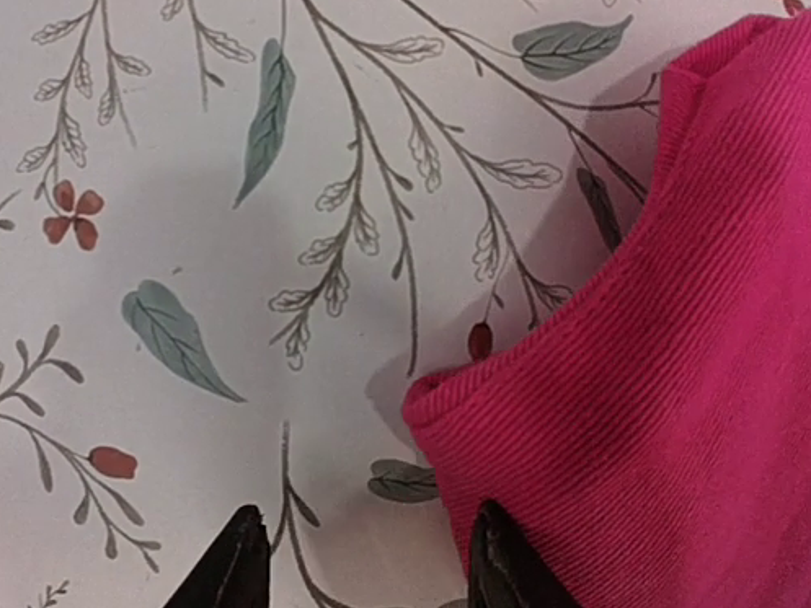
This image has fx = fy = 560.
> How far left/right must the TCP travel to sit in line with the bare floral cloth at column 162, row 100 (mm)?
Left by 43 millimetres
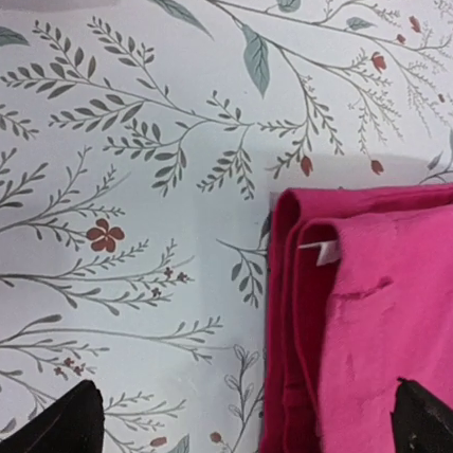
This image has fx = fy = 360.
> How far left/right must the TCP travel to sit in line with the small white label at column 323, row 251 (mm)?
Right by 35 millimetres
